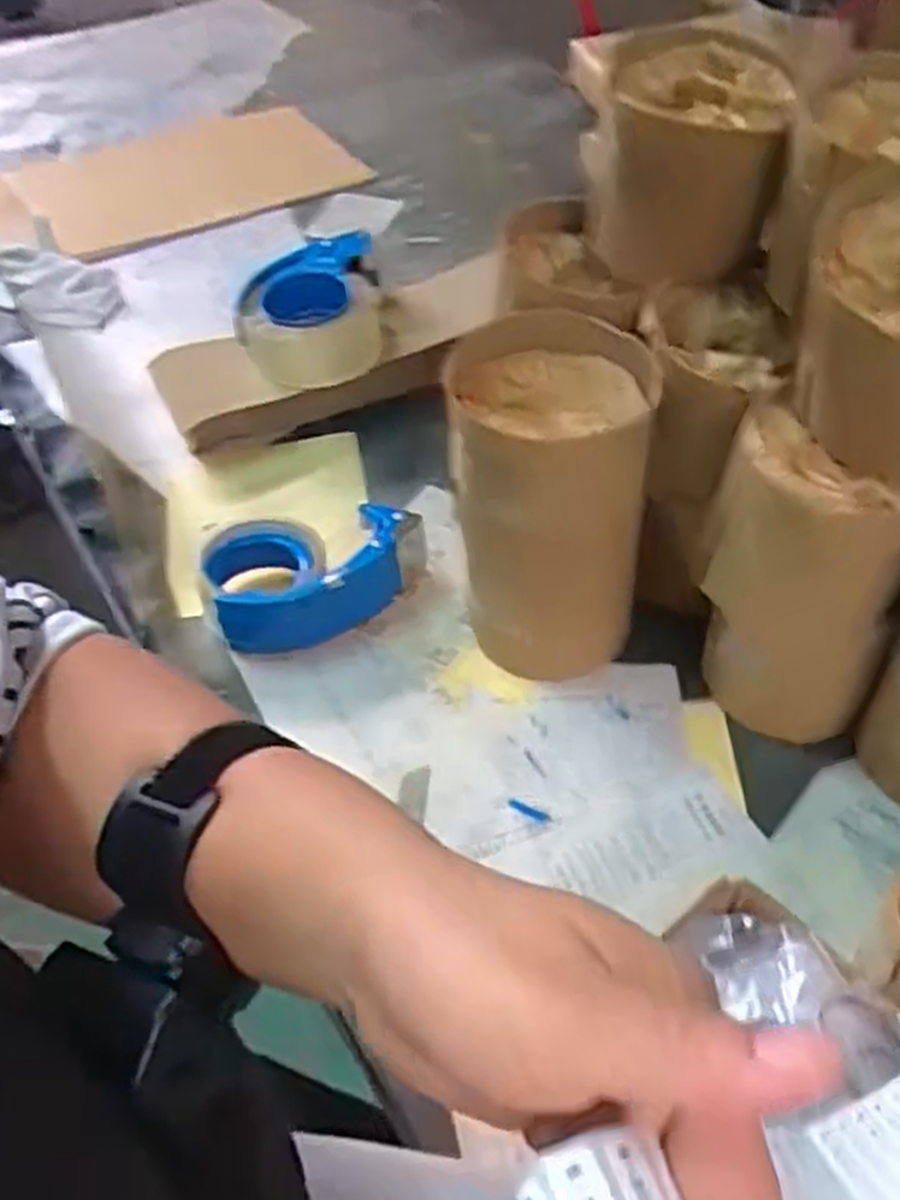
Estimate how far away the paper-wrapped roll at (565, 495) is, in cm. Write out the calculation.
Edges: (551, 310), (551, 681)
Actual size ≈ 24.7 cm
Size in pixels = 681 − 310 = 371 px
Focal length ≈ 950 px
Depth = focal length × actual size ÷ size in pixels = 950 × 24.7 ÷ 371 = 63.2 cm
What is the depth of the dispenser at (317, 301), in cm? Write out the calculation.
Edges: (311, 239), (311, 390)
Actual size ≈ 13.5 cm
Size in pixels = 390 − 239 = 151 px
Depth = focal length × actual size ÷ size in pixels = 950 × 13.5 ÷ 151 = 84.9 cm
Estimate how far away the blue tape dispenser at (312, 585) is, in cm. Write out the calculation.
Edges: (206, 597), (425, 561)
Actual size ≈ 16.1 cm
Size in pixels = √((425 − 206)² + (597 − 561)²) = 222 px
Depth = focal length × actual size ÷ size in pixels = 950 × 16.1 ÷ 222 = 68.9 cm
